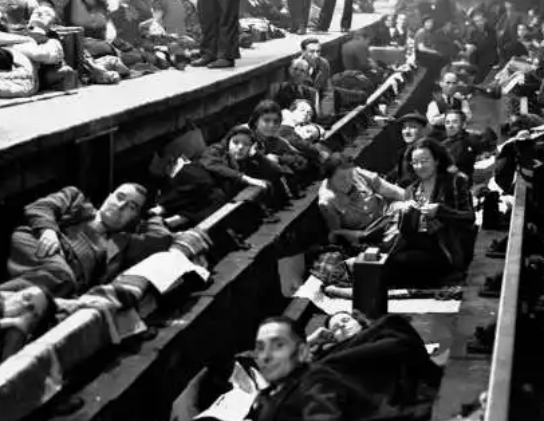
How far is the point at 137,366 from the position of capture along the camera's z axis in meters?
7.39

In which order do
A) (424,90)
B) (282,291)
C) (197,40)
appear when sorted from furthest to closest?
(424,90), (197,40), (282,291)

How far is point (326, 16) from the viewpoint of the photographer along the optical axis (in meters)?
22.9

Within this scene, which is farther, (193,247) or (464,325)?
(193,247)

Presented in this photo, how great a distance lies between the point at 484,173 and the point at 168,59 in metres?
4.05

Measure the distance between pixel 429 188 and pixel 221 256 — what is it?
1724 mm

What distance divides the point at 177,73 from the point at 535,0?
19047 mm

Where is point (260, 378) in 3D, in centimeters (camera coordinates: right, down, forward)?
(-6, 96, 725)

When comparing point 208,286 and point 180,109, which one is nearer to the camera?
point 208,286

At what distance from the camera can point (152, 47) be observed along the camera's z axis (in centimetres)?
1486

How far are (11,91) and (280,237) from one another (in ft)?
8.90

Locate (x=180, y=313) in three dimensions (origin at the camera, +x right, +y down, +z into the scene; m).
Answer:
(-0.61, 0.68, 8.42)

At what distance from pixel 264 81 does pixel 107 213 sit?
7.39 meters

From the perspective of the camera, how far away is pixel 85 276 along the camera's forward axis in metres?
8.01

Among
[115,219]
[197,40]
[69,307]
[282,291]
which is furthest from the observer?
[197,40]

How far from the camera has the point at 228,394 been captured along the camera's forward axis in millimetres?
7367

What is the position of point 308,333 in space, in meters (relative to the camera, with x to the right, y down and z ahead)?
(0.25, 0.85, 8.76)

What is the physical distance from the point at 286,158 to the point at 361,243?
6.72 feet

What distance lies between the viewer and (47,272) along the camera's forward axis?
24.6 ft

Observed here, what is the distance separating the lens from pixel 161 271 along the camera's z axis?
329 inches

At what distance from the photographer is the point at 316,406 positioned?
5343mm

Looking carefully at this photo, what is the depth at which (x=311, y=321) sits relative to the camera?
9.23 m

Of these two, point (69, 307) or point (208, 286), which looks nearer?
point (69, 307)
